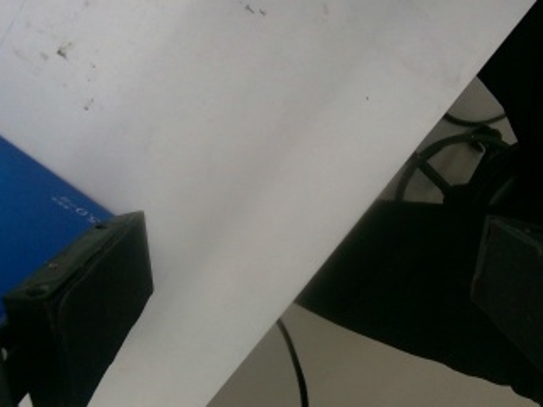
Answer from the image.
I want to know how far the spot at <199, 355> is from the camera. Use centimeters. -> 32.2cm or so.
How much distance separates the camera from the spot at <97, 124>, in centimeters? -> Roughly 28.7cm.
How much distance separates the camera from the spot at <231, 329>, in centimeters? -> It's roughly 31.7cm from the lens.
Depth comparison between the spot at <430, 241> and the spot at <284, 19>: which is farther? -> The spot at <430, 241> is further away.
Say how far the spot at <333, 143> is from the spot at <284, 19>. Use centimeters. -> 9.8cm
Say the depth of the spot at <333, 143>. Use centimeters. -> 28.6cm or so.
